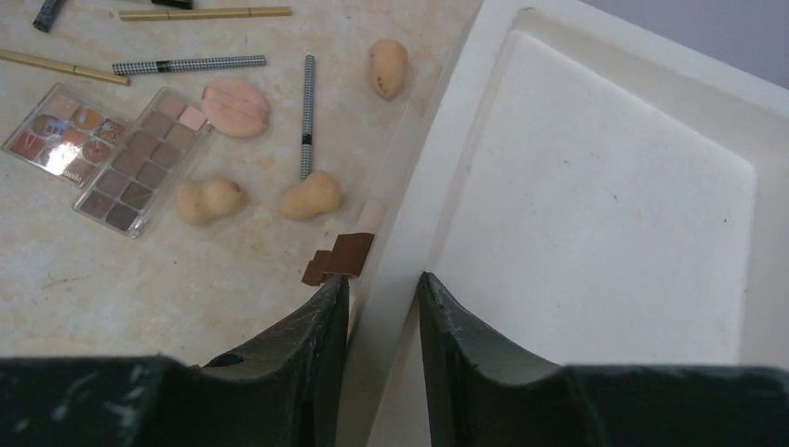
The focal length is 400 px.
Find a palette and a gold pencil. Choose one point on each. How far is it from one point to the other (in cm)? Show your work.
Palette: pixel (157, 146), depth ≈ 35.4 cm
Gold pencil: pixel (47, 64), depth ≈ 33.7 cm
Difference in the image plane ≈ 10.7 cm
Depth difference = 35.4 − 33.7 = 1.7 cm
Distance = √(difference in the image plane² + depth difference²) = √(10.7² + 1.7²) = 10.8 cm
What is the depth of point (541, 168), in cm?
18.4
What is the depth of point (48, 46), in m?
0.342
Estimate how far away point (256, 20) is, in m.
0.398
